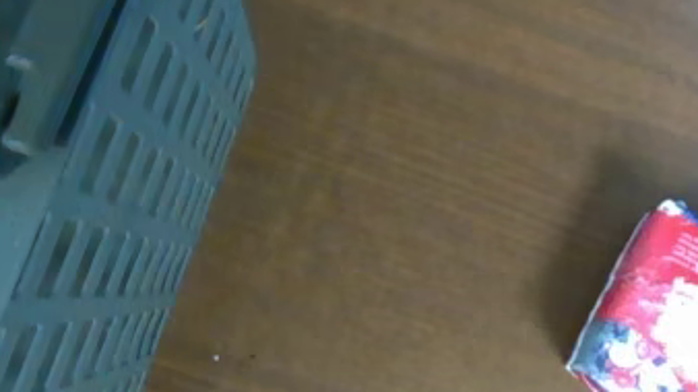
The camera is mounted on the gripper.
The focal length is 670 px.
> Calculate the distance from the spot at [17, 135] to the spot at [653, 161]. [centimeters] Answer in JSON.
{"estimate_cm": 38.5}
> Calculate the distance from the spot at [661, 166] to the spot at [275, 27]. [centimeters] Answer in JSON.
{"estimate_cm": 28.0}
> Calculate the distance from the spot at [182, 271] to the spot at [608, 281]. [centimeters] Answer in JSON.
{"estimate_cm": 27.3}
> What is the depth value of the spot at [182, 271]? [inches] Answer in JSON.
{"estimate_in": 17.3}
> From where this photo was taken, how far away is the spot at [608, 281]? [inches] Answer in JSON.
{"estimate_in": 16.7}
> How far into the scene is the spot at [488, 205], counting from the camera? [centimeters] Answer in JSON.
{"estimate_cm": 44.3}
